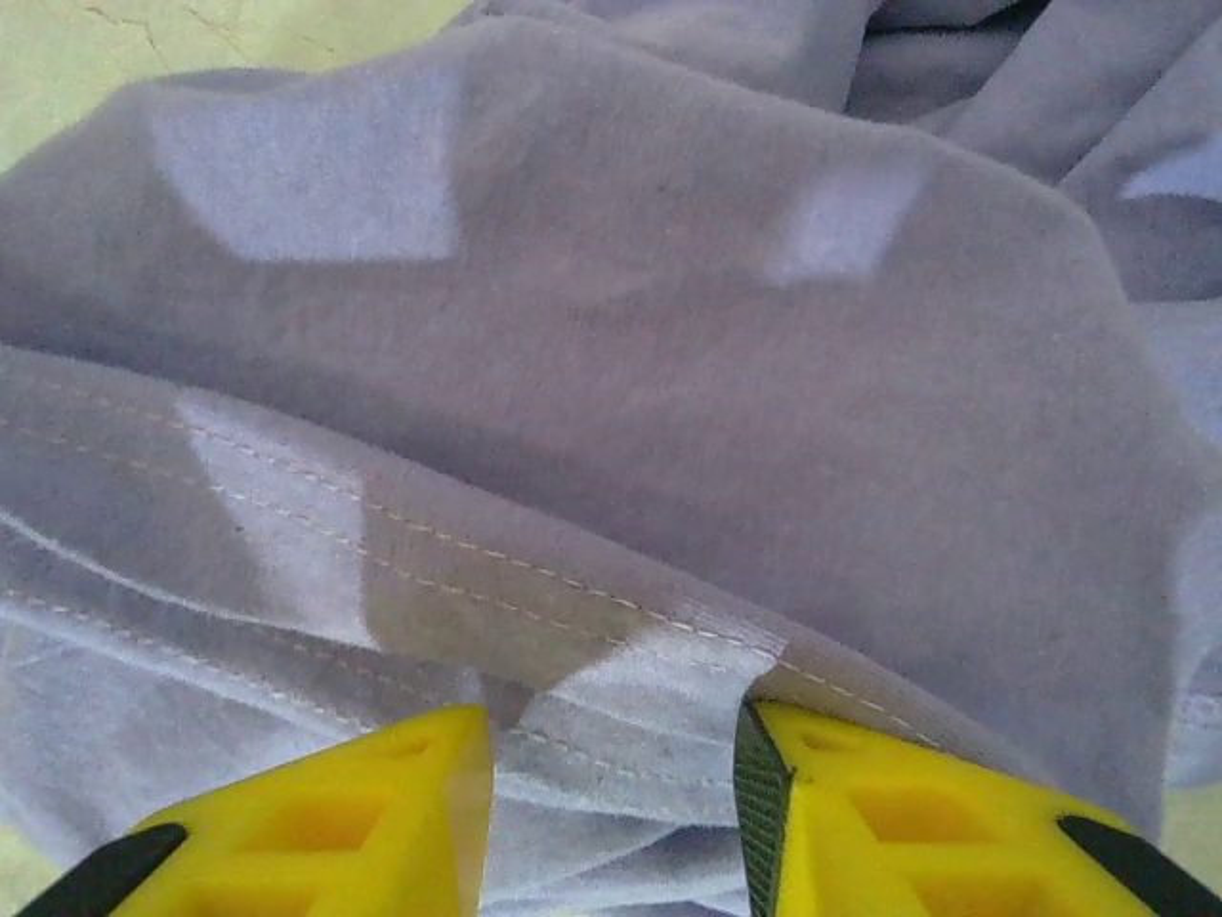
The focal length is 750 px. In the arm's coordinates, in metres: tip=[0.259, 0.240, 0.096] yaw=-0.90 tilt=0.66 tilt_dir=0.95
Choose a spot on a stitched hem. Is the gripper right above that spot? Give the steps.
Stitched hem: pixel (573, 593)
Going straight down, the gripper lands at: (617, 741)
Gap right in the image: about -0.002 m
Gap up in the image: about 0.018 m
Image right, in the arm's axes = (cos(yaw), sin(yaw)) = (cos(-0.90), sin(-0.90)) = (0.622, -0.783)
Image up, in the arm's axes = (-sin(yaw), cos(yaw)) = (0.783, 0.622)
Move = gap right * image right + gap up * image up = -0.002 * (0.622, -0.783) + 0.018 * (0.783, 0.622) = (0.013, 0.013) m
New position = tip + move = (0.259, 0.240) + (0.013, 0.013) = (0.272, 0.253) m
Distance to move = sqrt(0.013^2 + 0.013^2) = 0.018 m
Lined up (within 0.02 m)? 0.018 < 0.02, so yes
